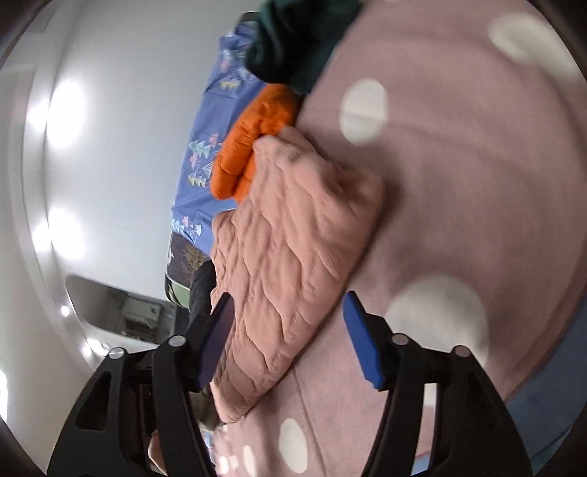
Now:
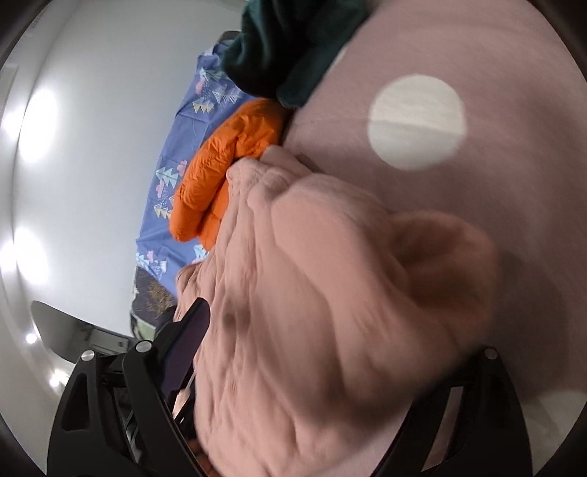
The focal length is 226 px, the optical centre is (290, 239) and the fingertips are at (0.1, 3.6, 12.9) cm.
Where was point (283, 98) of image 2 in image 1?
[294, 87]
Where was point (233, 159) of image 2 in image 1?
[259, 135]
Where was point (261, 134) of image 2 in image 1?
[279, 116]
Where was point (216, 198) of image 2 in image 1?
[247, 165]
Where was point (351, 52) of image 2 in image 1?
[340, 51]
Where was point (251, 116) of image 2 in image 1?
[271, 103]
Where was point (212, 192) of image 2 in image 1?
[244, 161]
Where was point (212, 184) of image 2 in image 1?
[243, 154]
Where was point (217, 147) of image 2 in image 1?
[245, 127]
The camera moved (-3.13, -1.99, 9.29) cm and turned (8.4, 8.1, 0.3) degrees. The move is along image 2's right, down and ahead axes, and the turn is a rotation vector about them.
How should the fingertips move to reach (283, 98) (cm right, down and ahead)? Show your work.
Match in image 1: (294, 87)
Lens distortion: too large to triangulate
Depth ≈ 26.2 cm
Right of the camera ≈ -0.9 cm
Down from the camera ≈ -18.9 cm
Offset = (right, down, depth) - fingertips = (-0.9, -18.9, 26.2) - (0.1, 3.6, 12.9) = (-1.0, -22.5, 13.3) cm
Would closing now pinch that exact spot? no
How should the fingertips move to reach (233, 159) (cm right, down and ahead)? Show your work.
Match in image 1: (259, 135)
Lens distortion: too large to triangulate
Depth ≈ 27.0 cm
Right of the camera ≈ -7.2 cm
Down from the camera ≈ -10.2 cm
Offset = (right, down, depth) - fingertips = (-7.2, -10.2, 27.0) - (0.1, 3.6, 12.9) = (-7.3, -13.8, 14.1) cm
Would closing now pinch that exact spot? no
